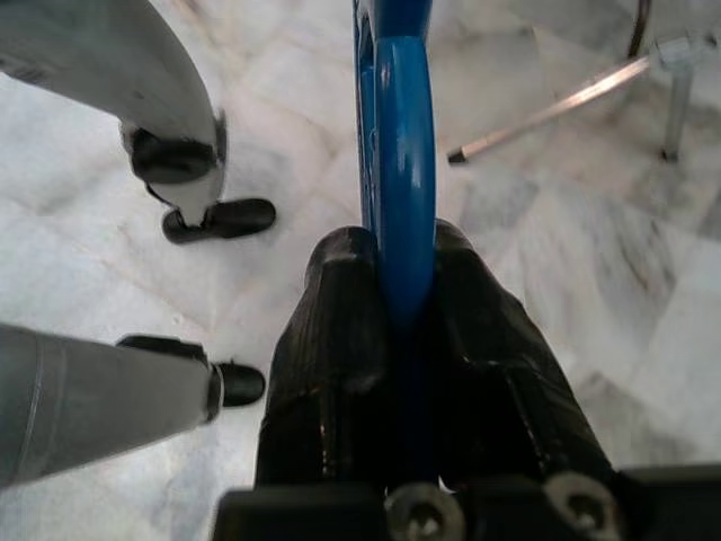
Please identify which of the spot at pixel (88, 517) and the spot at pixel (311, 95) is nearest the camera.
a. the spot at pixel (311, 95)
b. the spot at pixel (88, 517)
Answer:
b. the spot at pixel (88, 517)
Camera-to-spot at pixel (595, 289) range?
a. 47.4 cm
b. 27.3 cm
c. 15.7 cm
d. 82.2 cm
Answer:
d. 82.2 cm
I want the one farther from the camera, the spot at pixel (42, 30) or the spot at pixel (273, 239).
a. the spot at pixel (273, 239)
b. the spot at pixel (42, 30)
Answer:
a. the spot at pixel (273, 239)
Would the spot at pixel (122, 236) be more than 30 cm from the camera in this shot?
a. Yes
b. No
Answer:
a. Yes
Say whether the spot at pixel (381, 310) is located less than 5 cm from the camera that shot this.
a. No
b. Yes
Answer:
a. No
